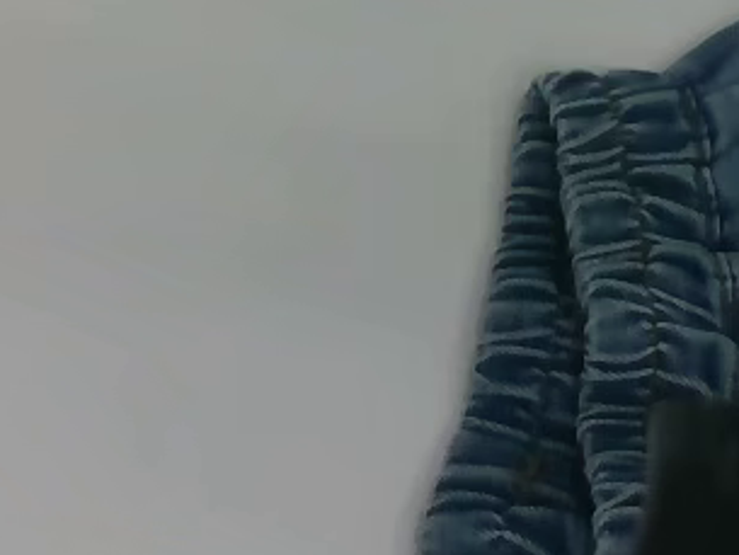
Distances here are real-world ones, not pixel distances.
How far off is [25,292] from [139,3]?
8.7cm

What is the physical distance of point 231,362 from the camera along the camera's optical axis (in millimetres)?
363

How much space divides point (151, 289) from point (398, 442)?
0.070 metres

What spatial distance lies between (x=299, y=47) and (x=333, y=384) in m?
0.097

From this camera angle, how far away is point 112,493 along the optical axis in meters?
0.347

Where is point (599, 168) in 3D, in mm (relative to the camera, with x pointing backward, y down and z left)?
(-377, -28, -59)

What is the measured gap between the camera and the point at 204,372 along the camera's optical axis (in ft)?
1.185

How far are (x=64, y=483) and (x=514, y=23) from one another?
0.569ft

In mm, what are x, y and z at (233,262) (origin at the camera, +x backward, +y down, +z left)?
(-374, -4, 33)

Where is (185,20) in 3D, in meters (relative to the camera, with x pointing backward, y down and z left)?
(-0.402, -0.069, 0.049)

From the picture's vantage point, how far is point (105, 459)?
0.350m

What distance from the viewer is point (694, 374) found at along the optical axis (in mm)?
353

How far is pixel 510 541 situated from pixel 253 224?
0.104m

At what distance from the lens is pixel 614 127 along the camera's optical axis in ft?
1.259

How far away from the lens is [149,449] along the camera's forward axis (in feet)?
1.155

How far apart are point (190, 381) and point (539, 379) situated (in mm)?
83

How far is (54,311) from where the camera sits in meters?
0.364

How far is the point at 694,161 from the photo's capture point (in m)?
0.385
